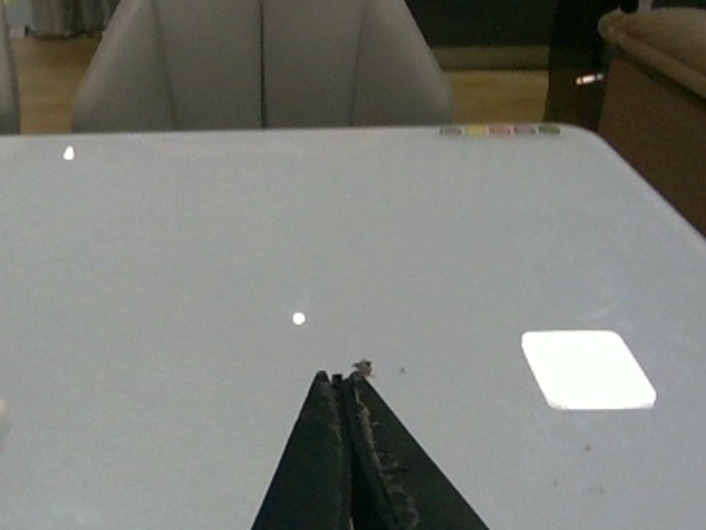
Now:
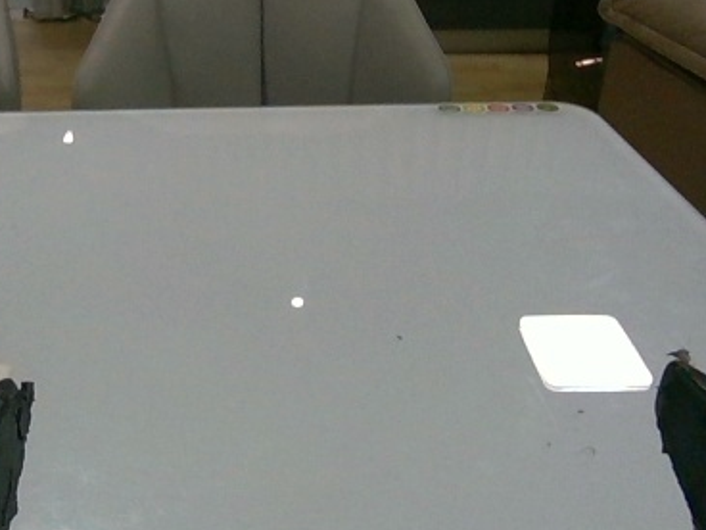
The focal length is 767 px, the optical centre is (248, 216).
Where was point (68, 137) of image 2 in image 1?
[67, 157]
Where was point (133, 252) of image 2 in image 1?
[132, 281]
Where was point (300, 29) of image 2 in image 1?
[300, 51]
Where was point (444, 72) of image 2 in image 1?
[444, 94]
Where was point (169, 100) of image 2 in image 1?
[169, 123]
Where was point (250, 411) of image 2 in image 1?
[250, 448]
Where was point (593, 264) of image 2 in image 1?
[598, 292]
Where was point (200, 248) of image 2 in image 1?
[200, 277]
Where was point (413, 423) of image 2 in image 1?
hidden
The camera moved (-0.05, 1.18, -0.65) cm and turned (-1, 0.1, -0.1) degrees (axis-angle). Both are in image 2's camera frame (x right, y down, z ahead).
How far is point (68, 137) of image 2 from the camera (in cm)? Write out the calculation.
Match in image 1: (67, 157)
Lens distortion: small
Without the rotation = (67, 157) rotated by (1, -0.1, 0.1) degrees = (65, 143)
Parallax in y = 143 - 137 = 6 px, too small to triangulate
Depth ~ 84.8 cm
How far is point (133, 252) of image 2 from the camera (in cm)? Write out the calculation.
Match in image 1: (132, 281)
Lens distortion: small
Without the rotation = (132, 281) rotated by (1, -0.1, 0.1) degrees = (131, 267)
Parallax in y = 267 - 252 = 15 px
Pixels from centre = 267 - 216 = 51 px
Depth = (focal length * move down - pixels from centre * move ahead) / parallax = (767 * 1.18 - 51 * (-0.65)) / 15 = (905.06 - (-33.15)) / 15 = 938.21 / 15 = 62.5 cm
